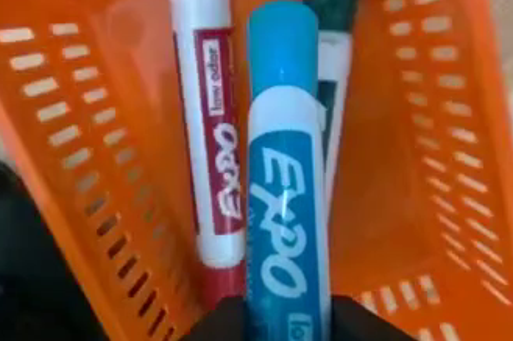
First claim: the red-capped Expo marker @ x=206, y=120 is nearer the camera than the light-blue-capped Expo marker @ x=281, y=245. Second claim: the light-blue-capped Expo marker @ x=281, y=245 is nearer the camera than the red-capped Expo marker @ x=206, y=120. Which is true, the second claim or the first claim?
the second claim
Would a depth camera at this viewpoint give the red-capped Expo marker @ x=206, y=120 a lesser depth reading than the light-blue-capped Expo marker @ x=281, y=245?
no
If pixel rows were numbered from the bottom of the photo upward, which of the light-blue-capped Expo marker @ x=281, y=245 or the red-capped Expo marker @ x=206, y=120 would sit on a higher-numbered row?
the red-capped Expo marker
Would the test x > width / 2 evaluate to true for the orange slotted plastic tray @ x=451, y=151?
yes
